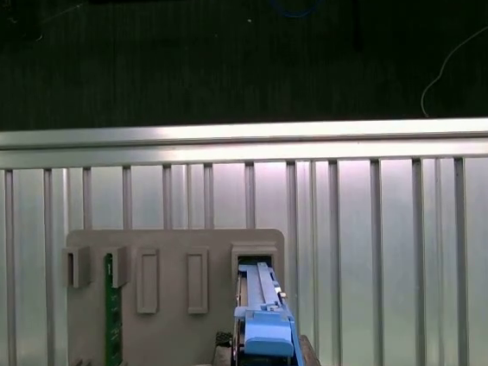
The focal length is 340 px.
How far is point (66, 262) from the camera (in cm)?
30.0
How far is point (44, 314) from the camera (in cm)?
33.0
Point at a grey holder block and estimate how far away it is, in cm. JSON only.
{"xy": [76, 257], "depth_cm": 30.0}
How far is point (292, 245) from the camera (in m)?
0.325
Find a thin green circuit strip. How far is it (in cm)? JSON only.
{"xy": [114, 324], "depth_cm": 30.8}
